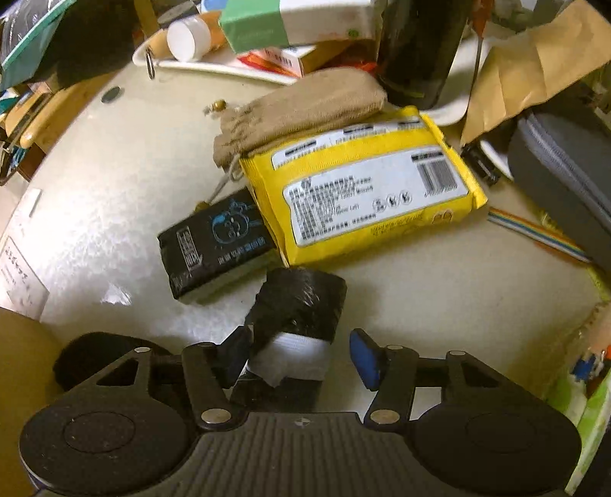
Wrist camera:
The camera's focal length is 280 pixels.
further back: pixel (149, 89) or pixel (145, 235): pixel (149, 89)
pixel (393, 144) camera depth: 0.163m
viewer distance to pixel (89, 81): 0.395m
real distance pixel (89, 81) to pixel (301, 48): 0.506m
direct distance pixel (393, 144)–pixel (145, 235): 0.191m
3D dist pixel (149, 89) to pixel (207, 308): 0.278m
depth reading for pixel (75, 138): 0.264m
